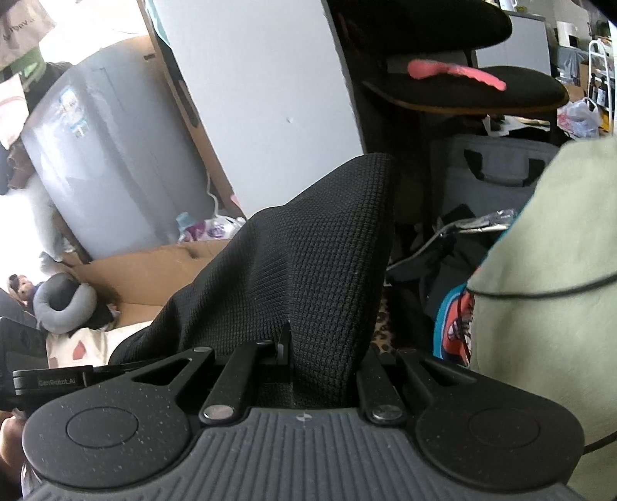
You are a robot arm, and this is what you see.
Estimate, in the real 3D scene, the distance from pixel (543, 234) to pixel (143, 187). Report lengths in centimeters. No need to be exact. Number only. 80
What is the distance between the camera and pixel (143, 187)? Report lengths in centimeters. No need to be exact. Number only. 66
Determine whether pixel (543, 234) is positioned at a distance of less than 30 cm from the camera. Yes.
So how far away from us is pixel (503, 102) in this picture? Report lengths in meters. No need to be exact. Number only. 0.40
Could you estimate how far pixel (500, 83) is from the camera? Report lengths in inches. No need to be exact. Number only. 15
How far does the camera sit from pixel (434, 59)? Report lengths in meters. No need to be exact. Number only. 0.65
